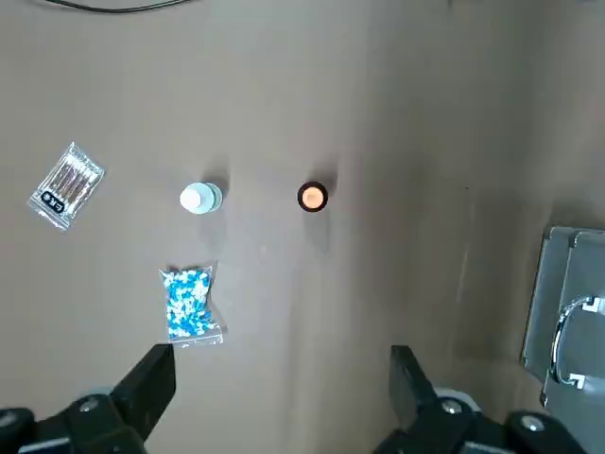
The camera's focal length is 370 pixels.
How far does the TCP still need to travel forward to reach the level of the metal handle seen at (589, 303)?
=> 267 millimeters.
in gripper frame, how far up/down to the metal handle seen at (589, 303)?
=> Down 65 millimeters.
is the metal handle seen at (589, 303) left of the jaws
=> No.
